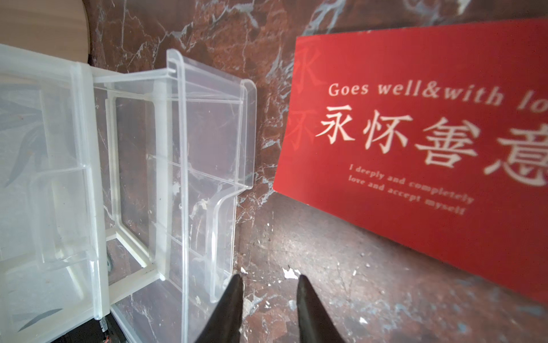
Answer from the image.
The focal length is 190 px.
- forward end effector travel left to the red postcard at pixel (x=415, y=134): 3.0 cm
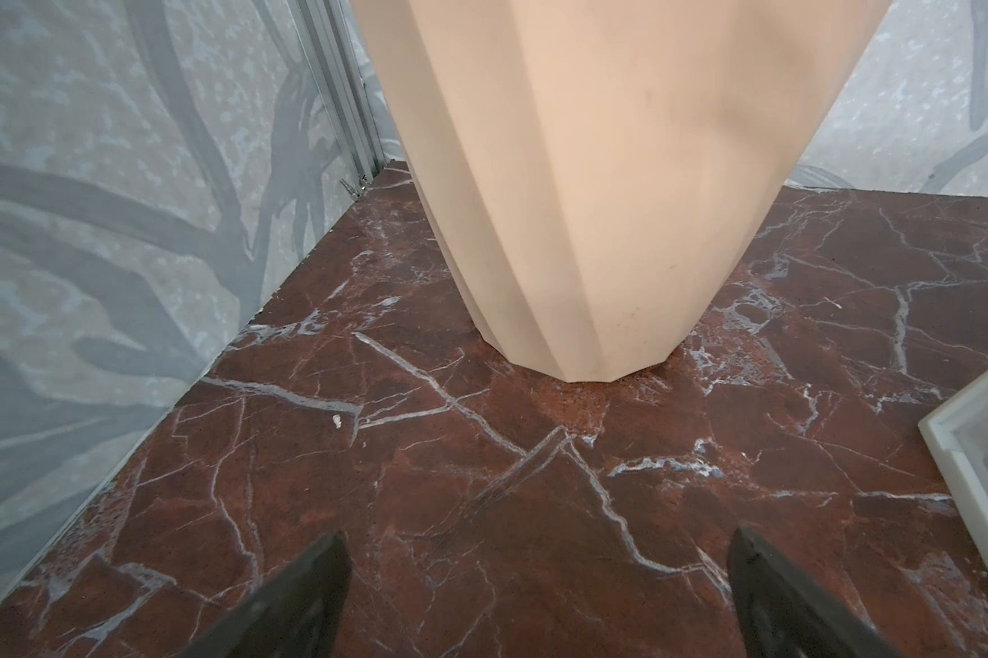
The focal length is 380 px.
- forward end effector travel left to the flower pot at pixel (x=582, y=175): 5.9 cm
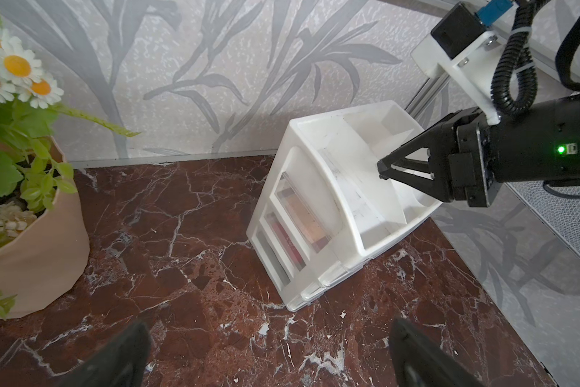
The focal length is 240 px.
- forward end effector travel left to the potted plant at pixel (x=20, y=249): 11.7 cm
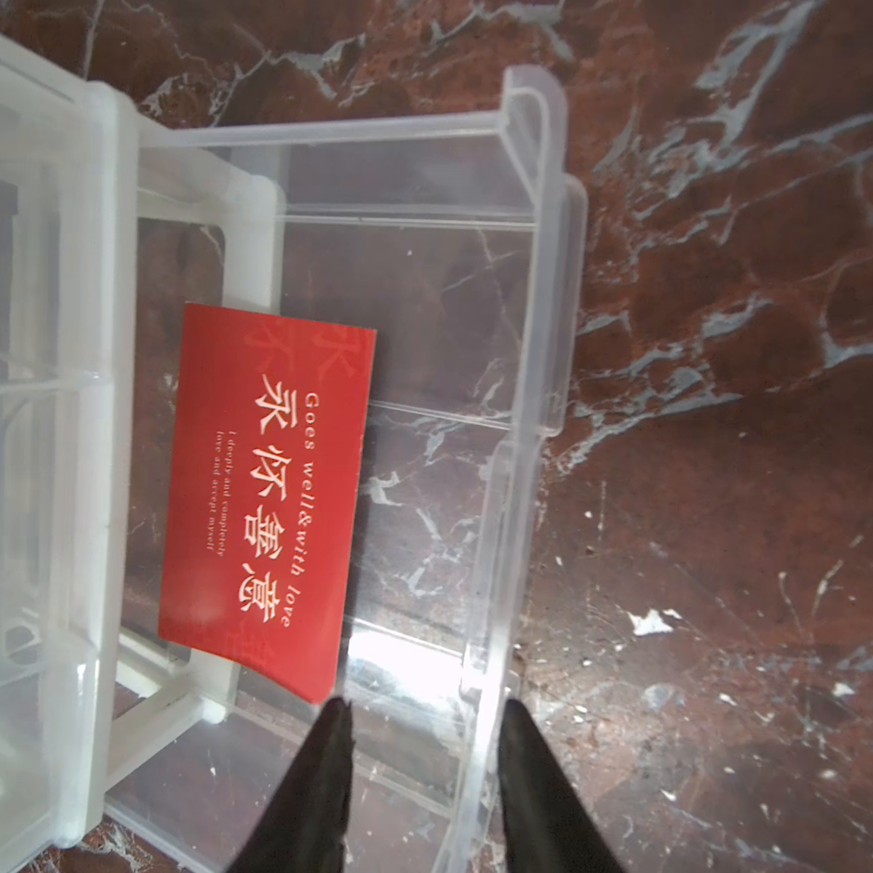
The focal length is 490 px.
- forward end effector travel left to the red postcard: 11.0 cm
